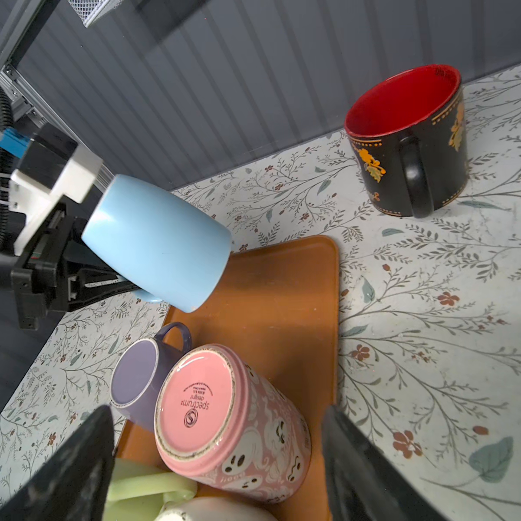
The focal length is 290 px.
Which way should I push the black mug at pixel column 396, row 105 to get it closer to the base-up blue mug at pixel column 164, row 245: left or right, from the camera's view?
Left
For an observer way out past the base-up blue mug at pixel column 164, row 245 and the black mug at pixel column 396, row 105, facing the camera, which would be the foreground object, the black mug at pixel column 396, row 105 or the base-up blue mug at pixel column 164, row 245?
The black mug
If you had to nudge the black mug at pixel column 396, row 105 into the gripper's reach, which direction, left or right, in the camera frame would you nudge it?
Left
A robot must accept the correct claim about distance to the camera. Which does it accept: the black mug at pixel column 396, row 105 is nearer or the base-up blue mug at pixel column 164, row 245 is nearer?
The base-up blue mug is nearer
